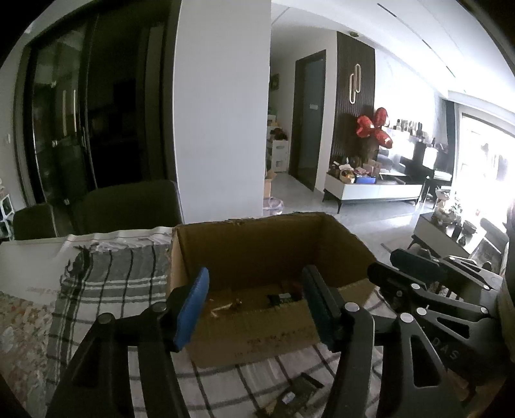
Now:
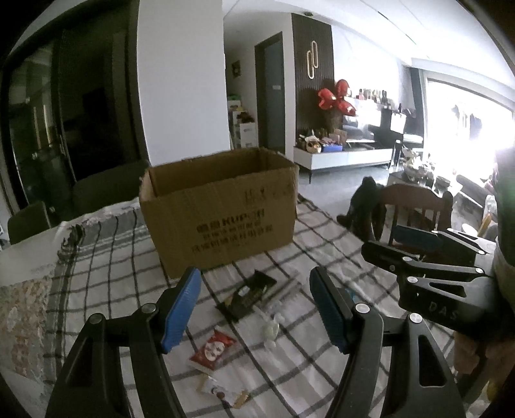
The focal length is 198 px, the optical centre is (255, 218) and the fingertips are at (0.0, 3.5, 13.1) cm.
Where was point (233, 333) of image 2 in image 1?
out of view
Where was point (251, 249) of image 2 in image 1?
[300, 344]
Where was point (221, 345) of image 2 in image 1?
out of view
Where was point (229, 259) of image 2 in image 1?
[273, 355]
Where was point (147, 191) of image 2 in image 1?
[175, 264]
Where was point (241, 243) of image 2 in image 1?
[292, 344]
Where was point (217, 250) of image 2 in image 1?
[263, 352]
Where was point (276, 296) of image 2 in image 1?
[322, 405]
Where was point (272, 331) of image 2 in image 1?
out of view
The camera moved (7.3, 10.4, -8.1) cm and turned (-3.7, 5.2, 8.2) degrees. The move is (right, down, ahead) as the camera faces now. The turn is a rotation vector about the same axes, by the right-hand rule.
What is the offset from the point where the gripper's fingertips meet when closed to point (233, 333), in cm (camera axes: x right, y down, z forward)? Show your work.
Match in image 1: out of view, so can't triangulate
Depth: about 22.3 cm
Right of the camera: about -2.8 cm
Down from the camera: about 14.7 cm
Offset = (right, down, depth) - fingertips = (-2.8, 14.7, 22.3) - (0.0, 3.5, 13.1) = (-2.8, 11.2, 9.2) cm
Would closing now pinch that exact spot? no
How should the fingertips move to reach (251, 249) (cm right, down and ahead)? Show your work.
Match in image 1: (300, 344)
Lens distortion: too large to triangulate
Depth: about 33.1 cm
Right of the camera = (x - centre x) * depth / focal length = (251 - 255) * 33.1 / 198 = -0.7 cm
Down from the camera = (y - centre y) * depth / focal length = (249 - 218) * 33.1 / 198 = 5.2 cm
Offset = (right, down, depth) - fingertips = (-0.7, 5.2, 33.1) - (0.0, 3.5, 13.1) = (-0.7, 1.7, 20.0) cm
Would closing now pinch that exact spot? no
